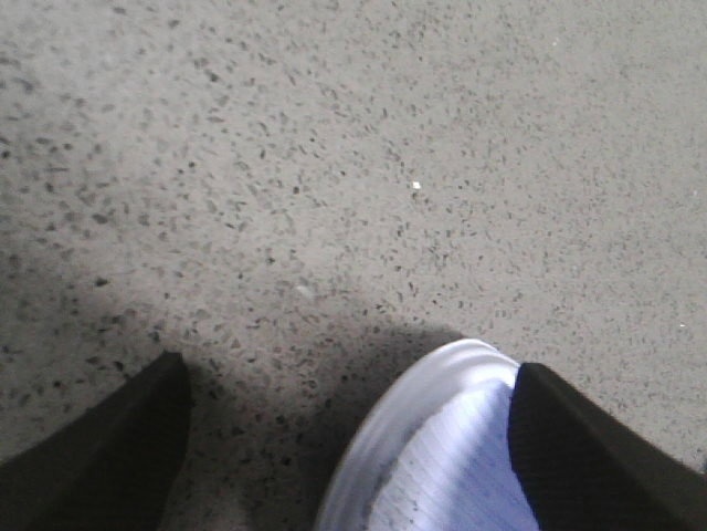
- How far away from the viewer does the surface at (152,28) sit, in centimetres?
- I'd say 13.3 centimetres.
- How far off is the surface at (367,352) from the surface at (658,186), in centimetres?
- Somewhere around 21.1 centimetres.
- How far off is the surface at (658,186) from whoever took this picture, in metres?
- 0.289 metres.
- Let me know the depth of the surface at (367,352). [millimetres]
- Roughly 162 millimetres.
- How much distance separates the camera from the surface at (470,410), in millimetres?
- I'd say 155 millimetres.
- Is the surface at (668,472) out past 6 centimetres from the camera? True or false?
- true
